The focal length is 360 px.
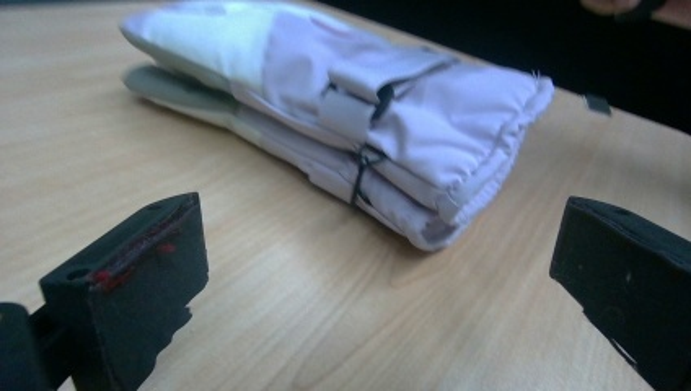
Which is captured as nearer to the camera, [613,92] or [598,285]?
[598,285]

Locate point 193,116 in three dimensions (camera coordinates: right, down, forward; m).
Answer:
(-0.098, -0.051, 0.227)

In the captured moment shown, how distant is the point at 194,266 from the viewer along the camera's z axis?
77mm

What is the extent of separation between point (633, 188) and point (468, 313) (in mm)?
194

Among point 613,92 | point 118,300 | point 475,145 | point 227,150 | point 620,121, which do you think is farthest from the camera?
point 613,92

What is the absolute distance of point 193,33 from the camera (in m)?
0.192

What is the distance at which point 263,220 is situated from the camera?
176 mm

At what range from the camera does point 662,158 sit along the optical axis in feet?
0.972

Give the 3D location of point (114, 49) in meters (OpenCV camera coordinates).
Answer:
(-0.208, -0.132, 0.316)

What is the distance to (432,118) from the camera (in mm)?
151

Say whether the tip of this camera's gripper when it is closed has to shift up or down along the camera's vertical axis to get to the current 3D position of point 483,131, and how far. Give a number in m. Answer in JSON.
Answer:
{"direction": "up", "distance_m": 0.035}

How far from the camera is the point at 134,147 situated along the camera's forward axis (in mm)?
207

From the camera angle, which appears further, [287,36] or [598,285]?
[287,36]

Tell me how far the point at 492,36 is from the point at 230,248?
1.444ft

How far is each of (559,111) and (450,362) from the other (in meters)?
0.311

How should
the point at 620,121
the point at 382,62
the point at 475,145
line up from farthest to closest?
the point at 620,121, the point at 382,62, the point at 475,145

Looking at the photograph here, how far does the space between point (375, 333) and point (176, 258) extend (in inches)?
3.56

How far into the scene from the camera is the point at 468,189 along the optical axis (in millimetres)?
141

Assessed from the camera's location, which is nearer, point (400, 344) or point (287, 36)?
point (400, 344)

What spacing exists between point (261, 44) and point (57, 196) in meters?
0.123

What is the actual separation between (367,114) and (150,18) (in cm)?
15.5

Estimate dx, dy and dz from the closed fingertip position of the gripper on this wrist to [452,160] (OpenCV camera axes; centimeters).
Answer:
(3.2, -2.1, 2.6)

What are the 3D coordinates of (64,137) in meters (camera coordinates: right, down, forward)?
(-0.164, -0.034, 0.205)

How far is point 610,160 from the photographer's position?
0.282m

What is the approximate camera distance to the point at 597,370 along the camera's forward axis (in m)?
0.138

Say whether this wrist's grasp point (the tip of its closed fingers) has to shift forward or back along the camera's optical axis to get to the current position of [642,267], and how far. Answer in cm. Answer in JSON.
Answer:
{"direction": "back", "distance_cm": 4.4}

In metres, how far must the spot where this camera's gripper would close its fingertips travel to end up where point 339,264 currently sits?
0.055
